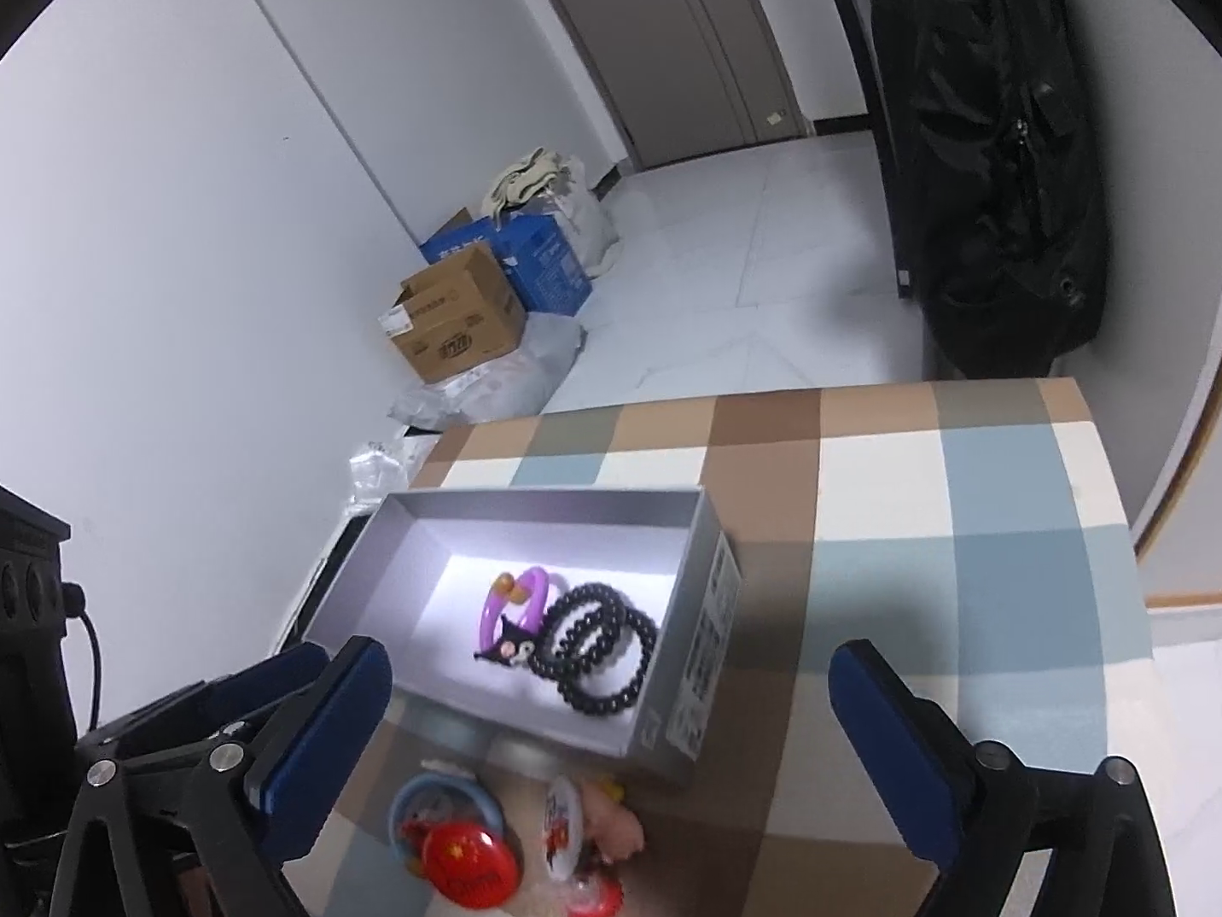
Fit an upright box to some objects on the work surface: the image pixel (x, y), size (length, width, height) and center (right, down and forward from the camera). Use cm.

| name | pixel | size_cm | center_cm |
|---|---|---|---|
| red round charm | [472, 867] | [4.1, 3.7, 2.0] | [-5.6, 16.1, 15.8] |

